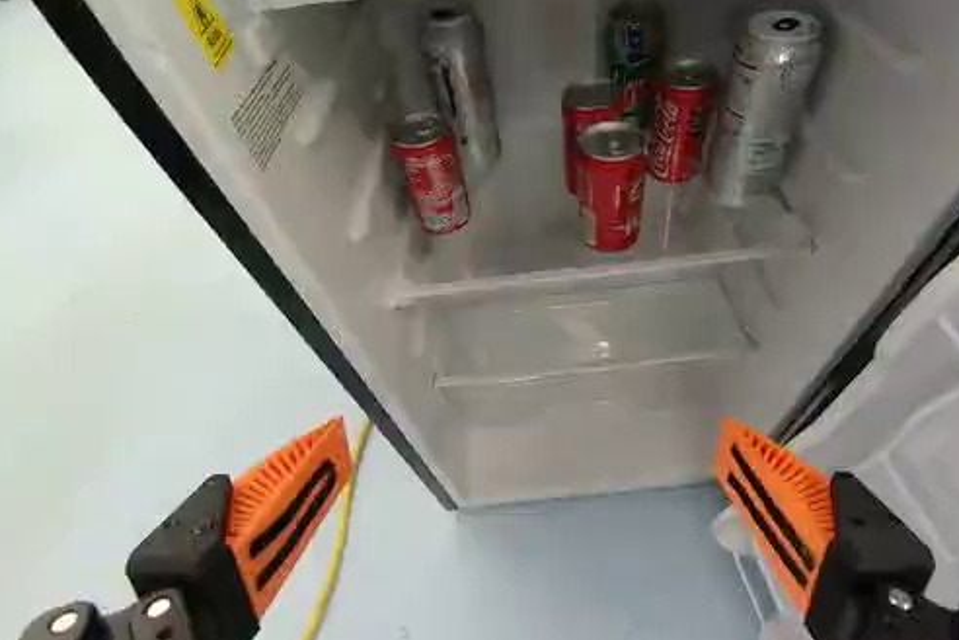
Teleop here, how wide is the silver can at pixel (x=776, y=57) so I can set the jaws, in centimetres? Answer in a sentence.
The width of the silver can at pixel (x=776, y=57) is 6.7cm.
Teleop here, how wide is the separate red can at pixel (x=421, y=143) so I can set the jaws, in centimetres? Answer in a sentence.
The width of the separate red can at pixel (x=421, y=143) is 5.2cm.
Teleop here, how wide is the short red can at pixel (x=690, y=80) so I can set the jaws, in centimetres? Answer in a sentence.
The width of the short red can at pixel (x=690, y=80) is 5.0cm.
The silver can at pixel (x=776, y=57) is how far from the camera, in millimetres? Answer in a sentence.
From the viewpoint of this photo, the silver can at pixel (x=776, y=57) is 353mm away.
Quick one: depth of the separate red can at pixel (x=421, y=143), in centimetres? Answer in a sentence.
In this image, the depth of the separate red can at pixel (x=421, y=143) is roughly 39.9cm.
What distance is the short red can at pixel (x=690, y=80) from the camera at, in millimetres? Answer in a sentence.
Relative to the camera, the short red can at pixel (x=690, y=80) sits at a depth of 427mm.
